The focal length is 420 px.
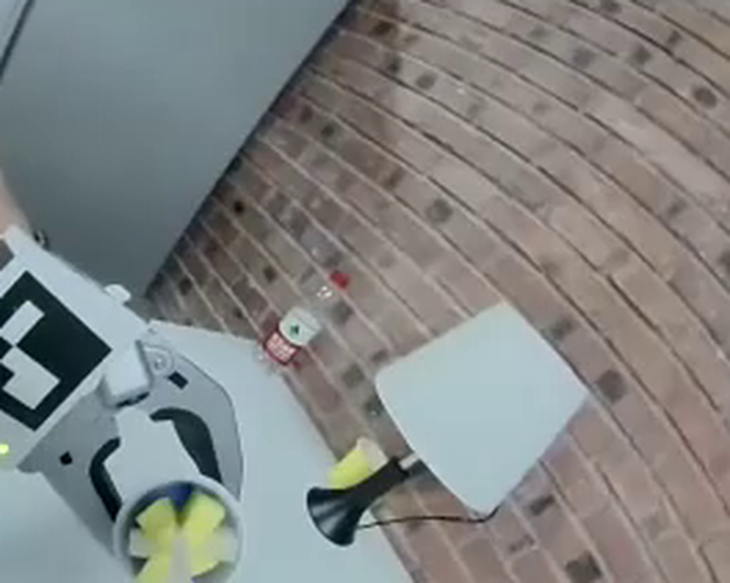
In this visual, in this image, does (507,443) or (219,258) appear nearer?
(507,443)

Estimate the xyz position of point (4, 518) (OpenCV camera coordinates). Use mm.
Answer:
(-268, 171, 207)

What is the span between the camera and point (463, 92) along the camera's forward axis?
0.757 m

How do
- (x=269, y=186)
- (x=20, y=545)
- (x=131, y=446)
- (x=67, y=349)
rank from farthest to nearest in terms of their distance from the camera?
1. (x=269, y=186)
2. (x=131, y=446)
3. (x=20, y=545)
4. (x=67, y=349)

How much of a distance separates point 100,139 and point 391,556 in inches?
33.12

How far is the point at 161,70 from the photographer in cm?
63.8

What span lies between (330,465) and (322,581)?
0.769 feet

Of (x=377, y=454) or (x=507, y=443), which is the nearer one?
(x=507, y=443)

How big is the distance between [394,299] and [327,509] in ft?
1.161

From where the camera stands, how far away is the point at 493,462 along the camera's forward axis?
43.1 cm

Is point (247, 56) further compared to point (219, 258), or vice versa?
point (219, 258)

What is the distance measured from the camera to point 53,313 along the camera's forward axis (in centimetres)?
12.4

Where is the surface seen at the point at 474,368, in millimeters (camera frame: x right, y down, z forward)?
(112, 74, 450)

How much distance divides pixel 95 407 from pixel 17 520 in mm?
190

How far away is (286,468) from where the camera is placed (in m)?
0.565

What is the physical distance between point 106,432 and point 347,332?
589 millimetres

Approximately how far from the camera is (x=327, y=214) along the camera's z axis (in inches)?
32.28

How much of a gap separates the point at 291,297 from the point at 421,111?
0.405m

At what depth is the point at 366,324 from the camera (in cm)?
74.1

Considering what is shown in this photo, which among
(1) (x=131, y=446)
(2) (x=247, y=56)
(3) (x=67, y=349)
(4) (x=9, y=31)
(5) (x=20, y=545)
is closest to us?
(3) (x=67, y=349)

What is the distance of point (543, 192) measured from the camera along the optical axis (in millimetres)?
672

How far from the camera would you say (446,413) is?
1.432ft

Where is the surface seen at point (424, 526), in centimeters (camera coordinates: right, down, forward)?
(11.5, 35.2, 62.2)
